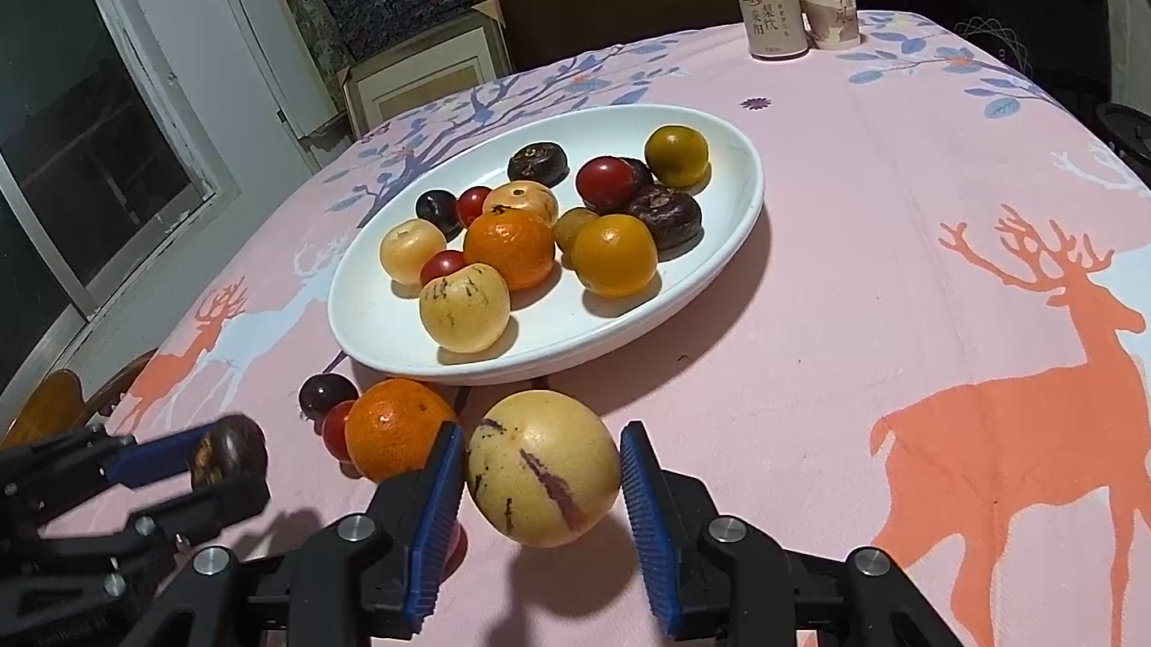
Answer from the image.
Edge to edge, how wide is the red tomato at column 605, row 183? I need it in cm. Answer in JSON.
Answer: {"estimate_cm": 2.9}
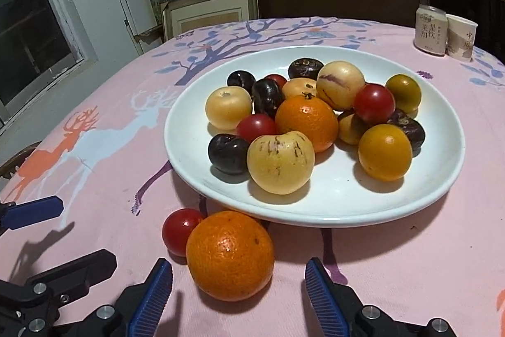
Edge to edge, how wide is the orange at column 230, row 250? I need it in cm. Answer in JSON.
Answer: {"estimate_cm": 4.3}
